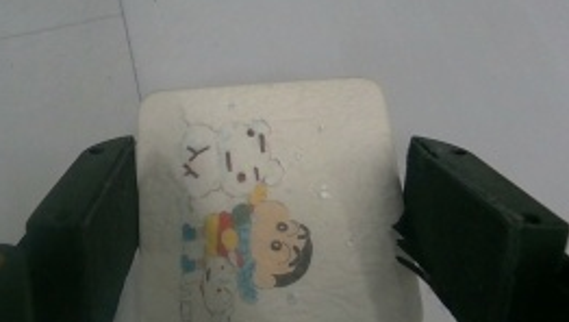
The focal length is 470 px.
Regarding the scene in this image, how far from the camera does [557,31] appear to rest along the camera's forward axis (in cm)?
16.3

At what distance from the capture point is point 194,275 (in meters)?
0.082

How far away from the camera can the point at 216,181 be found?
0.086m

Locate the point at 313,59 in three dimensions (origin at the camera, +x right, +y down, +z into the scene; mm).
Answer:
(9, -32, 149)

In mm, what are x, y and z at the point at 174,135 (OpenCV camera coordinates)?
(-21, -5, 88)

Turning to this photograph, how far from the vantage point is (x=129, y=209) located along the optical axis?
0.273ft

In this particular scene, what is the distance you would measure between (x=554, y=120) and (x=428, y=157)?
0.085m

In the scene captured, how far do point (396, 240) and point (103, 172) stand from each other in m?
0.053

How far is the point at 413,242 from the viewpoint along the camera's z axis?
89 millimetres

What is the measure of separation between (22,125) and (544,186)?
0.495 feet

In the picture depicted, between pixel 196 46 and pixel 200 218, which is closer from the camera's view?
pixel 200 218

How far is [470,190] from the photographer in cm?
7.6

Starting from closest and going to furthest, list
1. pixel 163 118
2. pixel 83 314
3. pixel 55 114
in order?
pixel 83 314, pixel 163 118, pixel 55 114

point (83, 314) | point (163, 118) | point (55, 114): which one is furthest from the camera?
point (55, 114)

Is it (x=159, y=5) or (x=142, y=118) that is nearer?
(x=142, y=118)

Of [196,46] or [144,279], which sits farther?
[196,46]

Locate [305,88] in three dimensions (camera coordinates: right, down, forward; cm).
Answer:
(0.4, -1.4, 9.4)

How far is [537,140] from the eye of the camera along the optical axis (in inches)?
5.78

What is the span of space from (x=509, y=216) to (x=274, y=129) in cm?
4.1

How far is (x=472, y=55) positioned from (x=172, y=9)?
0.318ft

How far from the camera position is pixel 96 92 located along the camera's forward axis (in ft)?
0.449

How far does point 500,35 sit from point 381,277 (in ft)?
0.357

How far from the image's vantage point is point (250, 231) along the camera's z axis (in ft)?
0.277
